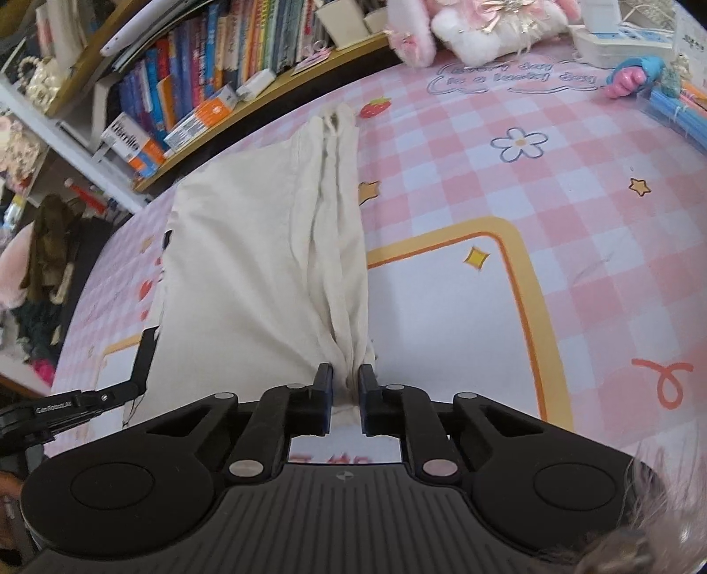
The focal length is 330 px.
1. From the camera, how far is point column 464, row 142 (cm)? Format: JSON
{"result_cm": 22.4}
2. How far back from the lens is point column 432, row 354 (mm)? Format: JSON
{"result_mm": 163}
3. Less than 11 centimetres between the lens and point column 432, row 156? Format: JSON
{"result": false}
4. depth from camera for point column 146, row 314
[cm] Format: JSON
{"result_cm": 34.7}
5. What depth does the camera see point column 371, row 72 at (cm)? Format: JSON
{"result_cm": 40.2}
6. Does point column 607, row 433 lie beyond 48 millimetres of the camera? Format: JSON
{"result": true}
